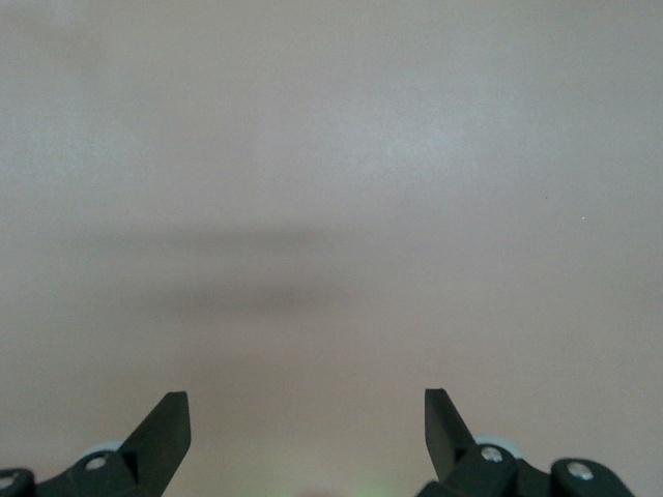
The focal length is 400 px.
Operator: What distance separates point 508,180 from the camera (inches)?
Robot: 23.9 inches
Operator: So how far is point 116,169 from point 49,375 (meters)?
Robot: 0.381 meters
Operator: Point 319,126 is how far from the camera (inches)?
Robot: 23.7 inches
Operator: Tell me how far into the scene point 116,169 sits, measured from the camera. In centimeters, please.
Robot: 62.2 centimeters
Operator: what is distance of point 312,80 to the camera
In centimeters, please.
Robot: 59.0 centimeters
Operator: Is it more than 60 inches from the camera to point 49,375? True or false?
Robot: false
